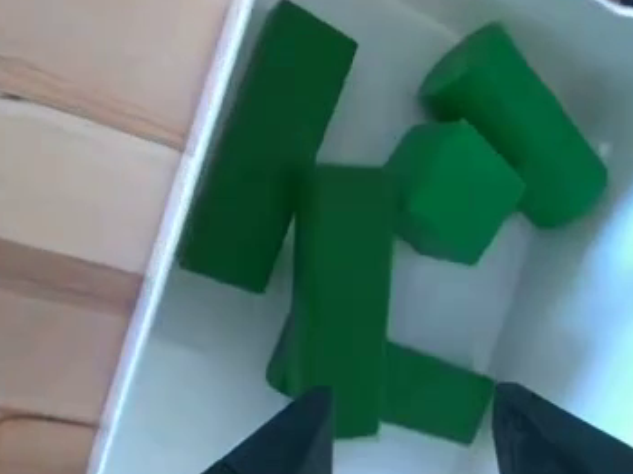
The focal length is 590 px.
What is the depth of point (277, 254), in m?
0.16
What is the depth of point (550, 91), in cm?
18.1
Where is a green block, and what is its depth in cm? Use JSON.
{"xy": [302, 55], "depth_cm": 15.5}
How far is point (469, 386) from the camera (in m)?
0.21
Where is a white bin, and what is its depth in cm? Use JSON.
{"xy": [592, 312], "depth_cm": 18.9}
